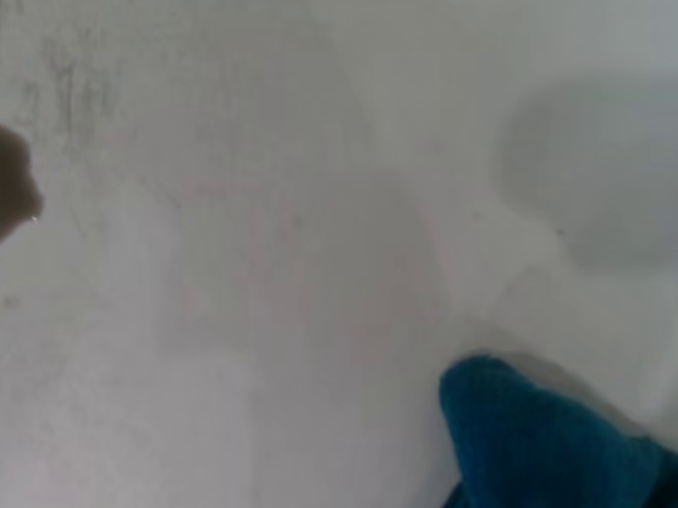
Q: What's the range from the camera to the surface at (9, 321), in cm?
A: 21.0 centimetres
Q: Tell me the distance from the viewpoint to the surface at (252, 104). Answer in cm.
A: 21.4 centimetres
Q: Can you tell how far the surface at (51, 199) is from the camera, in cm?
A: 21.0 centimetres
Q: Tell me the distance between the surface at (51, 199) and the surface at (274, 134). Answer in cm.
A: 6.5 centimetres
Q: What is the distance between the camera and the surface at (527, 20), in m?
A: 0.226 metres
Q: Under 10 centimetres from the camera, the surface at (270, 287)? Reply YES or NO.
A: NO
